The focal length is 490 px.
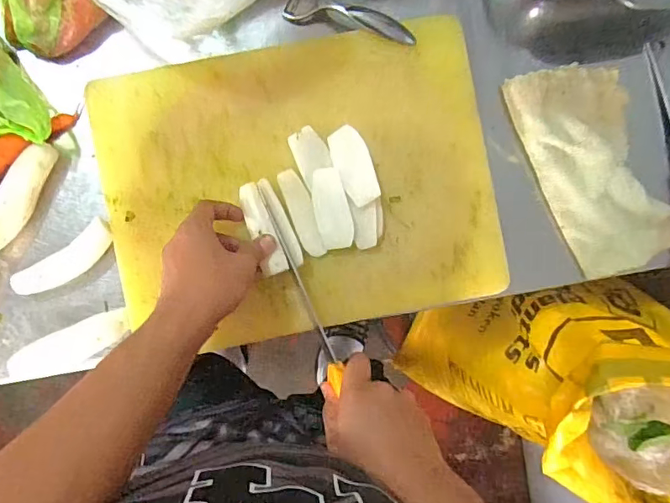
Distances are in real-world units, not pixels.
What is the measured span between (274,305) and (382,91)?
25.4cm

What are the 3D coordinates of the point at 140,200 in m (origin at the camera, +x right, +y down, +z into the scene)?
(-0.203, -0.053, 0.485)

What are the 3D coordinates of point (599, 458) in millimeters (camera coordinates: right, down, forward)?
(310, 245, 615)

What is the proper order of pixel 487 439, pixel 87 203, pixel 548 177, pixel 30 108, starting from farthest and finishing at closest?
pixel 487 439 > pixel 548 177 > pixel 87 203 > pixel 30 108

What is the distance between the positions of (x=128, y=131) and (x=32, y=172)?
105 millimetres

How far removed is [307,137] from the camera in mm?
506

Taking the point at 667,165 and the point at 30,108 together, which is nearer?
the point at 30,108

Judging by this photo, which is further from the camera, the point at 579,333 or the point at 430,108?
the point at 579,333

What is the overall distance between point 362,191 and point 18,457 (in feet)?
1.205

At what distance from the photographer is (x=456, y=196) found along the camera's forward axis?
0.528 meters

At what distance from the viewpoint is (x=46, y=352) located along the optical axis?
480 millimetres

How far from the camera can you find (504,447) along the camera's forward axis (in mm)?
1409

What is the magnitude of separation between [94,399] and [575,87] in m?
0.560

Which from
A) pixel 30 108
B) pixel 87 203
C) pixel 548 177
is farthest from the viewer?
pixel 548 177

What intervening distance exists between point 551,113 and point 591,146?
53 mm

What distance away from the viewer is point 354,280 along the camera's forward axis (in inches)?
20.49

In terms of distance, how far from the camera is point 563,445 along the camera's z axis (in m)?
0.560

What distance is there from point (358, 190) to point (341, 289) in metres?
0.106

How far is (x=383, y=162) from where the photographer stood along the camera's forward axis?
0.528 metres

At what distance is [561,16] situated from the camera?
58.0 centimetres

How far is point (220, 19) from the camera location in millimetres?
407

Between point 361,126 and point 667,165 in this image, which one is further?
point 667,165

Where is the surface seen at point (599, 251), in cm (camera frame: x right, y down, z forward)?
(28.1, 0.0, 55.5)
